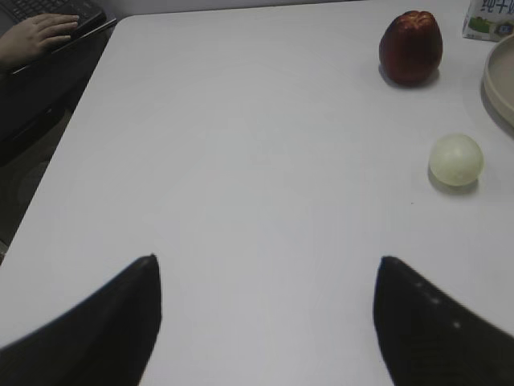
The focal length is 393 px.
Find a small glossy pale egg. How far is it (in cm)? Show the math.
Location: (457, 159)
Opposite edges: (445, 183), (468, 136)
Apparent span = sqrt((468 - 445)^2 + (183 - 136)^2) = 52 px
Real span: about 5.2 cm
Depth = focal length * real span / apparent span = 393 * 5.2 / 52 = 39.3 cm
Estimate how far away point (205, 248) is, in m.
0.387
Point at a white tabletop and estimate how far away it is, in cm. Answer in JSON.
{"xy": [265, 161], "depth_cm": 45.4}
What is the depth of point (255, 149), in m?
0.468
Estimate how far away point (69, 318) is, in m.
0.084
